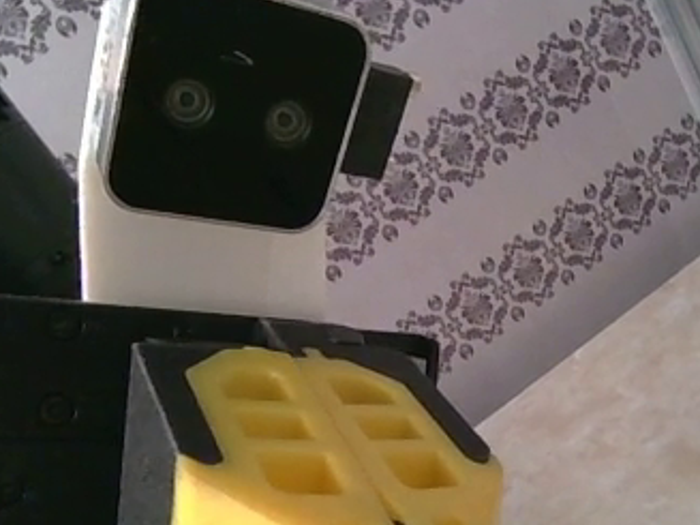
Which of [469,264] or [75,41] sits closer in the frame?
[75,41]

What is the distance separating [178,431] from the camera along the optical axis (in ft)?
0.376

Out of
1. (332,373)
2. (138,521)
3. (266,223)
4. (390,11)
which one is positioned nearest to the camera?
(138,521)

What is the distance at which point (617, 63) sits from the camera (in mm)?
761

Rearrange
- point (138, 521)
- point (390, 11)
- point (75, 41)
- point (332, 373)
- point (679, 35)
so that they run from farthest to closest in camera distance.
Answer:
point (679, 35)
point (390, 11)
point (75, 41)
point (332, 373)
point (138, 521)

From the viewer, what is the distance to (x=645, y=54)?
0.764 meters

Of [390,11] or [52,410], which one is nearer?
[52,410]

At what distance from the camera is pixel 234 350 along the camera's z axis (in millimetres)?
143

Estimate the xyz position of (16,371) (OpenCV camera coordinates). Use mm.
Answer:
(-56, 19, 148)

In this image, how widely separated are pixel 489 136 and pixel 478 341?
0.186 m

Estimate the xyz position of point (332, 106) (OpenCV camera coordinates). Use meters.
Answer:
(-0.003, -0.029, 0.161)

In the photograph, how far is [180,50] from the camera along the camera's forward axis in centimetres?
14.7

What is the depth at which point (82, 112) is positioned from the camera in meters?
0.675

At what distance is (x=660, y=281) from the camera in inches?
31.80

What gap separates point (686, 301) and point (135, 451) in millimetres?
657

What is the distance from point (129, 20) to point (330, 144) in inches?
1.63

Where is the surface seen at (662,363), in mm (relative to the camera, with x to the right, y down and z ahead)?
(247, 79, 640)

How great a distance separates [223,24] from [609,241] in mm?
694

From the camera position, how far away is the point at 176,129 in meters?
0.152

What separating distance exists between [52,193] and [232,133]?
3.38 inches

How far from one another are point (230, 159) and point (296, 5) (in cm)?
2.9

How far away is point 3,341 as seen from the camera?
14.7cm

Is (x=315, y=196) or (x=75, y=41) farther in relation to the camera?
(x=75, y=41)
